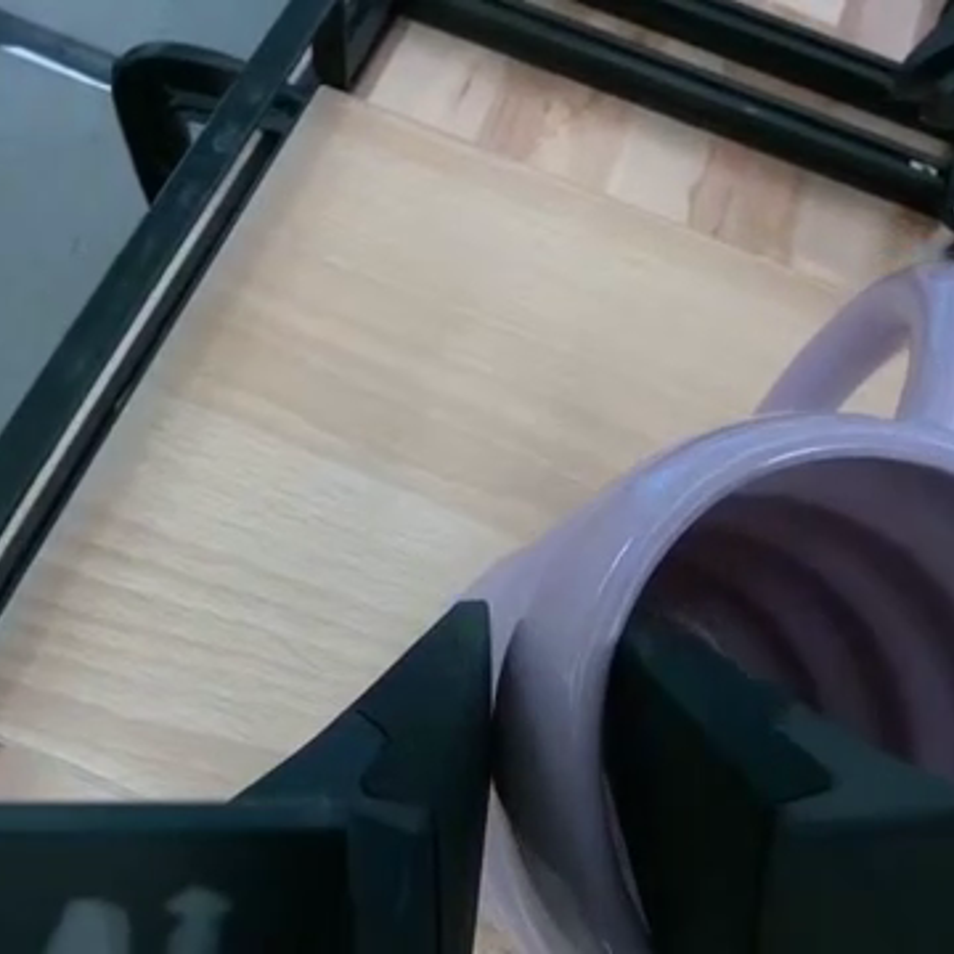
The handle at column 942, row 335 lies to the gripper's right.
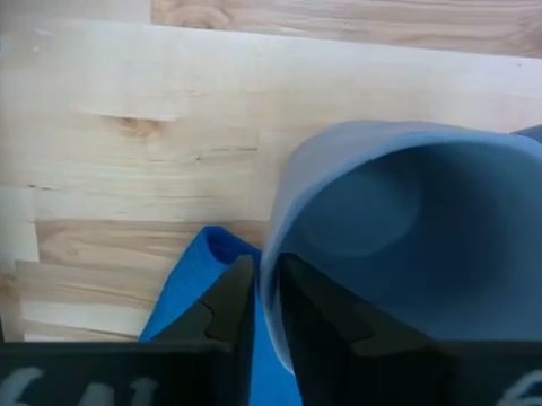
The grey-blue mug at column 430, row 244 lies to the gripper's right.
